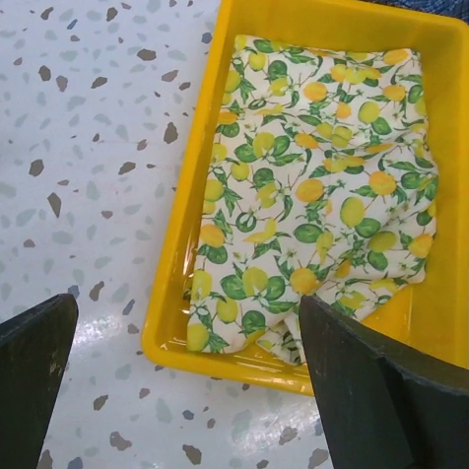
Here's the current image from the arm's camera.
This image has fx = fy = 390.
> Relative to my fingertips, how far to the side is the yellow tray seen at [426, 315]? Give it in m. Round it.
Measured left/right from the fingertips, the yellow tray seen at [426, 315] sits 0.20 m to the right.
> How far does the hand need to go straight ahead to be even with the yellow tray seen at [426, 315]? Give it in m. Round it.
In the gripper's forward direction, the gap from the tips to the yellow tray seen at [426, 315] measures 0.09 m.
